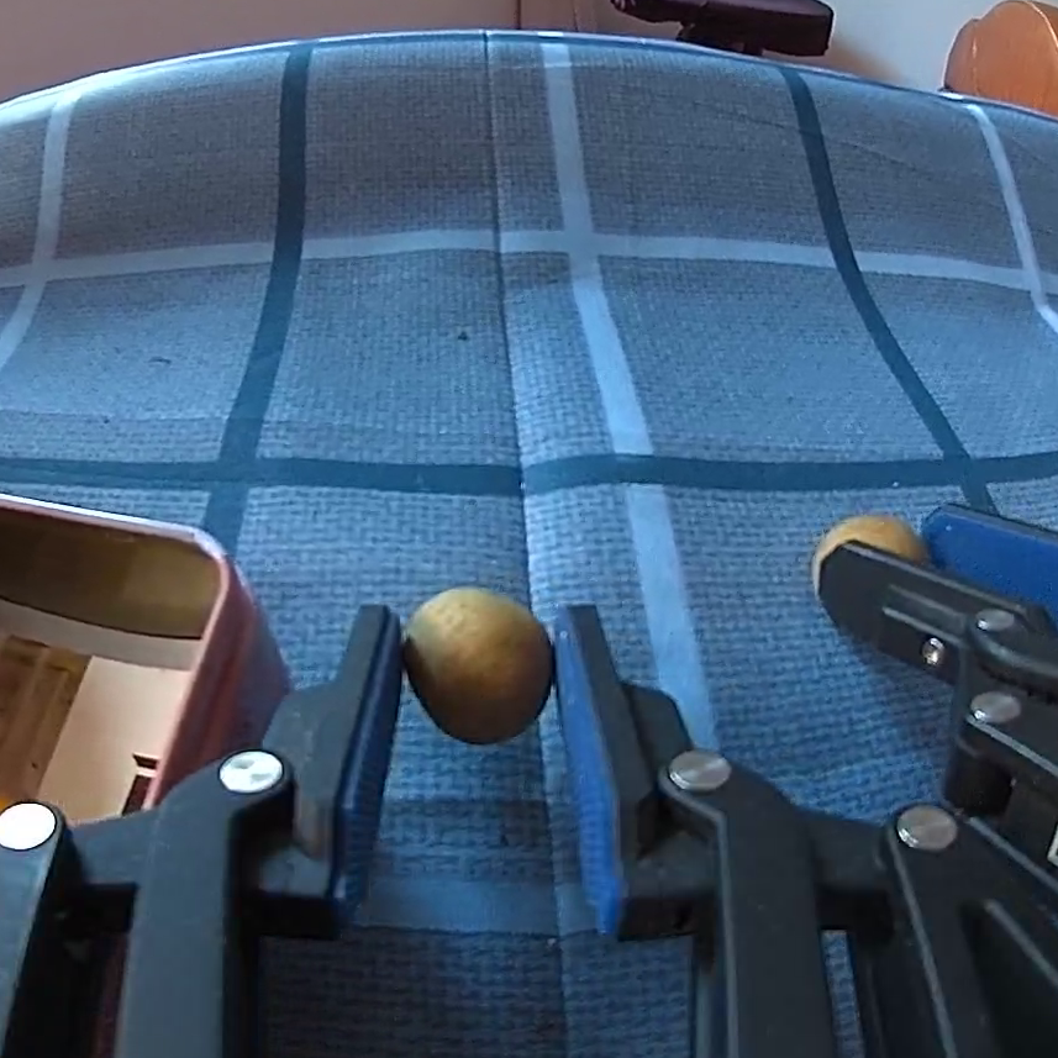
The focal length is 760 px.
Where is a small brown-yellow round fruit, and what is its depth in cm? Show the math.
Position in the image: (474, 649)
Edge pixels: (434, 596), (524, 727)
Apparent size = √((524 − 434)² + (727 − 596)²) = 159 px
Actual size ≈ 2.6 cm
Distance from the camera = focal length × actual size / apparent size = 760 × 2.6 / 159 = 12.4 cm
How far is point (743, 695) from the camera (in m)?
0.143
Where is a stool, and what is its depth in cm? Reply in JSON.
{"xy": [715, 9], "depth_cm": 158.1}
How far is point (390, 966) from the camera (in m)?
0.106
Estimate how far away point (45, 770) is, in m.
0.127
